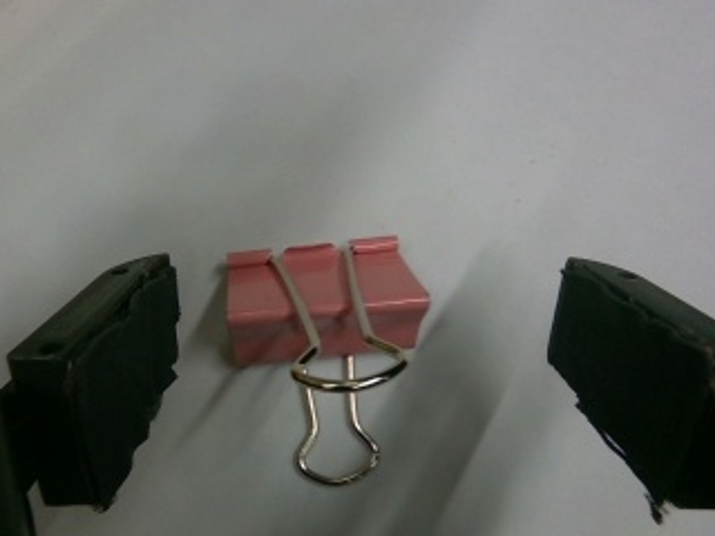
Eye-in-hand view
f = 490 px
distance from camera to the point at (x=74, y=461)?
0.060 meters
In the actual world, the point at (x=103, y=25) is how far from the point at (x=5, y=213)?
0.063 meters
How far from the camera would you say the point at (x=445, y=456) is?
0.111 meters
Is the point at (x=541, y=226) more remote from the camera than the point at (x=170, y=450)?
Yes
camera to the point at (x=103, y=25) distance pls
0.136 meters
